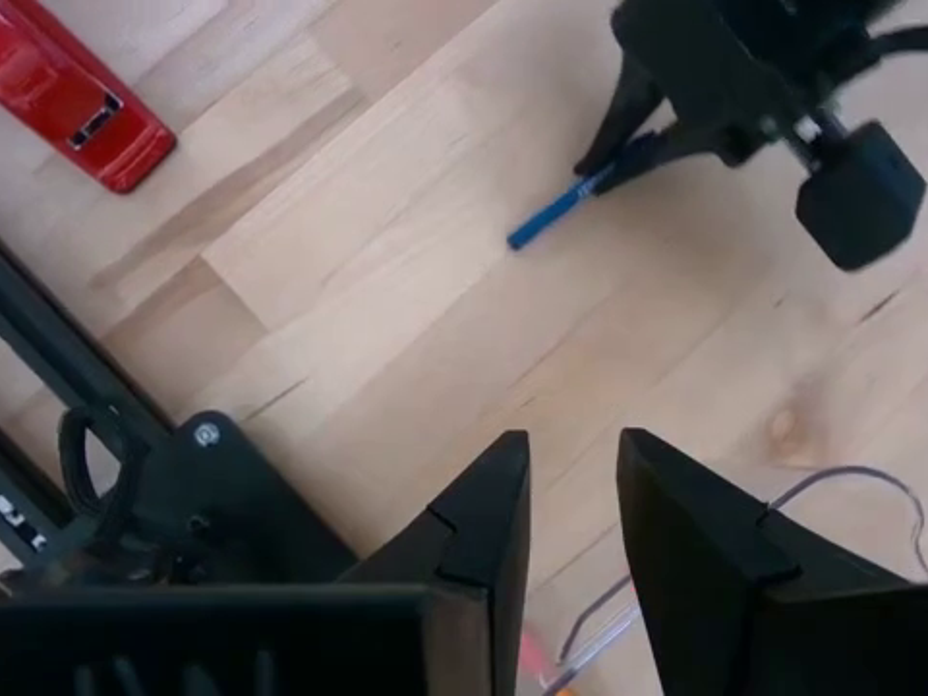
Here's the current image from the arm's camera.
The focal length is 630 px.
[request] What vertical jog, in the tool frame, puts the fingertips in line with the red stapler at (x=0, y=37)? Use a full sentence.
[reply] For the arm to point straight at the red stapler at (x=0, y=37), its up/down shift in gripper coordinates is 3.4 in up.
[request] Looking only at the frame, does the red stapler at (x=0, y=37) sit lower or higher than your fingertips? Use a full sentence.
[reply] The red stapler at (x=0, y=37) is higher in the frame.
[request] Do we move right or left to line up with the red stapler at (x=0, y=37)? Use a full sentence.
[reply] To bring the tool in line with the red stapler at (x=0, y=37), nudge it left.
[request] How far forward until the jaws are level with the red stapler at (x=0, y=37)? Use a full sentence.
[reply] The red stapler at (x=0, y=37) lies ahead of the gripper tips, along the gripper axis, by 6.1 in.
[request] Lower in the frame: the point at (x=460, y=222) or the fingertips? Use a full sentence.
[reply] The fingertips are lower in the frame.
